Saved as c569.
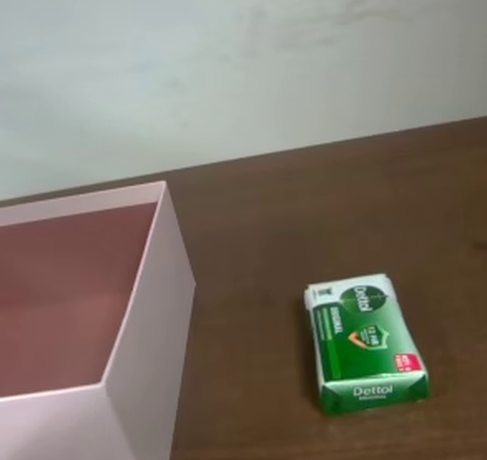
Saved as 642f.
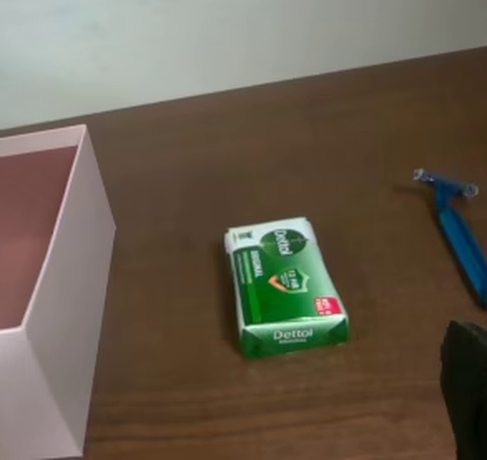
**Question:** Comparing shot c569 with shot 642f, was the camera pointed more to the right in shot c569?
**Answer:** No.

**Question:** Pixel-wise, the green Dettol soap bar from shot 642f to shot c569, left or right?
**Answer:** Right.

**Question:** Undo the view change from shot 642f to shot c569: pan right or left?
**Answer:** Right.

